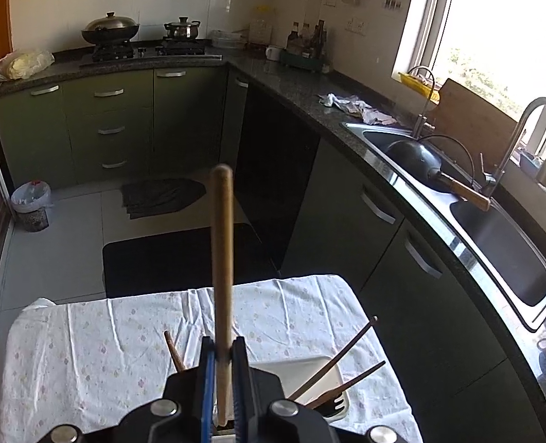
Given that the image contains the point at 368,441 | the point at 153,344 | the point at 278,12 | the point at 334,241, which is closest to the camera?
the point at 368,441

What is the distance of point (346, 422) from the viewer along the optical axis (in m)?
0.367

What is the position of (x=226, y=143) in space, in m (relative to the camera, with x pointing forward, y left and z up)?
(1.825, 0.264, 0.466)

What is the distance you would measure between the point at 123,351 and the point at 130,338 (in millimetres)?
23

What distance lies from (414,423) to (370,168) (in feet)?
2.010

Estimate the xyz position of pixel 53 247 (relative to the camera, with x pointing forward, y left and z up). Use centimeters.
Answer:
(134.0, 111.5, -10.2)

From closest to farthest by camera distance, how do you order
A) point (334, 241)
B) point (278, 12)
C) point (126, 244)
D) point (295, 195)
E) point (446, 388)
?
point (446, 388), point (334, 241), point (295, 195), point (126, 244), point (278, 12)

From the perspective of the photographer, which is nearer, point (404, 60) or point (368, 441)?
point (368, 441)

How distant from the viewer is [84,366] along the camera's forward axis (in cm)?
34.2

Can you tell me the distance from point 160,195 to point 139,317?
1.487 metres

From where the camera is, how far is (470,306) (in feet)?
1.834

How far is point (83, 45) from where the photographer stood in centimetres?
152.6

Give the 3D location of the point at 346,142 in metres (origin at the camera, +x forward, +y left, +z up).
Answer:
(0.888, -0.216, 0.232)

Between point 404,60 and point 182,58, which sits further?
point 182,58

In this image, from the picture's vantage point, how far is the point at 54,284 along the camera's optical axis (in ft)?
3.877

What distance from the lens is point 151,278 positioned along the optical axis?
1332mm

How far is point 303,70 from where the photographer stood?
1.645 meters

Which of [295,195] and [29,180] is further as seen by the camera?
[29,180]

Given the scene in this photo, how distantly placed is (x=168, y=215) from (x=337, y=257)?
1.064 m

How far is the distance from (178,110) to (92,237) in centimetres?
83.6

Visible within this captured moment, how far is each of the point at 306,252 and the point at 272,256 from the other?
310 millimetres

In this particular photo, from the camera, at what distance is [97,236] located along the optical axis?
57.66 inches

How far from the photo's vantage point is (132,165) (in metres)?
1.728
